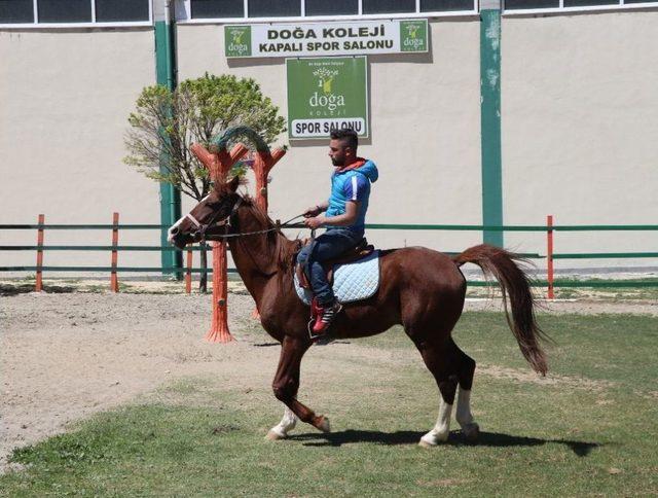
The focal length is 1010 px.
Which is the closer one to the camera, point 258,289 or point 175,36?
point 258,289

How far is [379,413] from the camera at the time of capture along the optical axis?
377 inches

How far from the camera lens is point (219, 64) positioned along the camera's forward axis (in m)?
23.8

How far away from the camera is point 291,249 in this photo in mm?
8812

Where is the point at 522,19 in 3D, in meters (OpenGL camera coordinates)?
(4.49, 5.32, -23.45)

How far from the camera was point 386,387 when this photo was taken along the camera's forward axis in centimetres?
1088

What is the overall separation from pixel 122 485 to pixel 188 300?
460 inches

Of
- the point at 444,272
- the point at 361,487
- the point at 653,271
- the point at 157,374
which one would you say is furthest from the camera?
the point at 653,271

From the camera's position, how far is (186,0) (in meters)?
23.8

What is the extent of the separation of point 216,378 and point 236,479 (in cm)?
414

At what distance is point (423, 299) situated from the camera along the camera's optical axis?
8.23 m

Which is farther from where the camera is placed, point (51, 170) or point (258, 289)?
point (51, 170)

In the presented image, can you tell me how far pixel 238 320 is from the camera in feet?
53.1

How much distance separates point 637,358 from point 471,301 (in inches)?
251

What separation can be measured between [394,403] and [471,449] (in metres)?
1.94

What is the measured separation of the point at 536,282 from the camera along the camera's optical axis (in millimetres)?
9242

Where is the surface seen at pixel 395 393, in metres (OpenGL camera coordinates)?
(0.69, -1.50, -10.55)

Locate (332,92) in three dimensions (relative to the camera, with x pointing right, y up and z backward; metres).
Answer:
(0.08, 3.67, -23.69)

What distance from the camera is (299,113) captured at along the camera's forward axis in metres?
23.8

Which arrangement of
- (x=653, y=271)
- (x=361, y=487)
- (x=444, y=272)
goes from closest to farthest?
(x=361, y=487) → (x=444, y=272) → (x=653, y=271)

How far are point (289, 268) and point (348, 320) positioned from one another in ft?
2.32

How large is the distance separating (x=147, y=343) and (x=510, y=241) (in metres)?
12.2

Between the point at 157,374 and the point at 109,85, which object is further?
the point at 109,85
